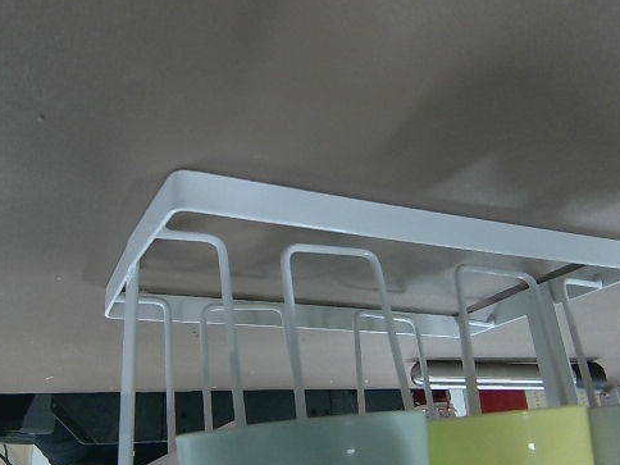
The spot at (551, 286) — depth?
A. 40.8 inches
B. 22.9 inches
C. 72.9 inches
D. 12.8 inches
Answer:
D
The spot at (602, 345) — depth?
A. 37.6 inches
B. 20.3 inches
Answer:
B
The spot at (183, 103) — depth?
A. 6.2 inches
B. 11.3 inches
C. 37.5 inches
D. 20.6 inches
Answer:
A
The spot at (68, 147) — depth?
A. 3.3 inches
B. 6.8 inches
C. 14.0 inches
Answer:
B
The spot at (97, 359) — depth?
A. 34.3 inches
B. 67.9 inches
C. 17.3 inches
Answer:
C
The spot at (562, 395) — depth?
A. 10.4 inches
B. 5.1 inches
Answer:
A
